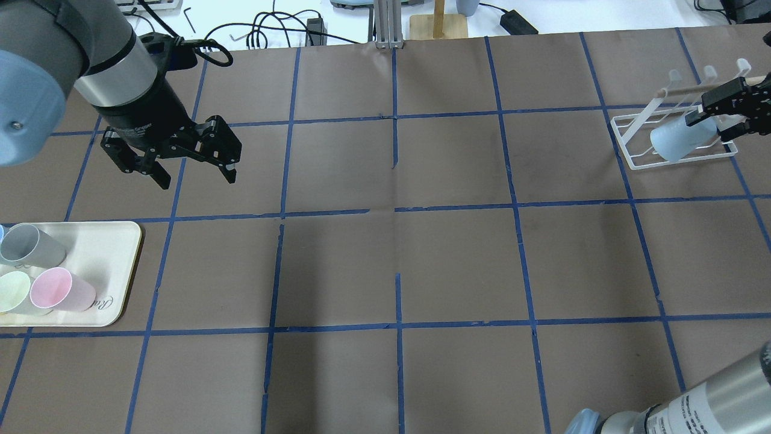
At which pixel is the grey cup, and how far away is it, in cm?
(24, 244), 84.3 cm
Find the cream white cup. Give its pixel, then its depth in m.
(15, 287), 0.805 m
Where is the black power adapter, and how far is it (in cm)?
(515, 24), 115.7 cm
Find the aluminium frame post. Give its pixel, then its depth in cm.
(387, 14), 97.2 cm
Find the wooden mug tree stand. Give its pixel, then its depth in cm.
(439, 25), 114.2 cm
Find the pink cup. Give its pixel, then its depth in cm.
(55, 287), 80.8 cm
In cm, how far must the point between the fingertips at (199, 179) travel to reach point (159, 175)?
4.9
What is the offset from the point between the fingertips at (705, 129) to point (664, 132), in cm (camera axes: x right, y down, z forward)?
-4.0, -0.4, 4.9
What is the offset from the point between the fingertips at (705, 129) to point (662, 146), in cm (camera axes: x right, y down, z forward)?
-4.3, 2.1, 5.1
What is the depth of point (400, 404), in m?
0.72
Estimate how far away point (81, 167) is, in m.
0.98
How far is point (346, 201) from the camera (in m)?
0.90
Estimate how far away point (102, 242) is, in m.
0.89
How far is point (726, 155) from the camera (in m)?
0.90
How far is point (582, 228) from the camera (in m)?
0.84
